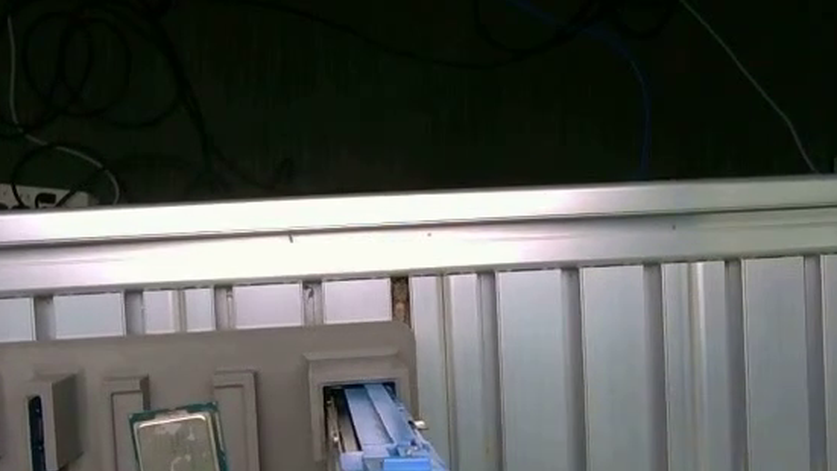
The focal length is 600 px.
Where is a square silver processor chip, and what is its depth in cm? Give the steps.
Pixel: (175, 442)
Opposite edges: (137, 456), (219, 448)
Span in pixels = √((219 − 137)² + (456 − 448)²) = 82 px
Real span ≈ 3.4 cm
Depth = focal length × real span / span in pixels = 600 × 3.4 / 82 = 24.9 cm
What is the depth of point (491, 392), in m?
0.28
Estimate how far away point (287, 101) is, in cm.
109.2
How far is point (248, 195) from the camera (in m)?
1.09
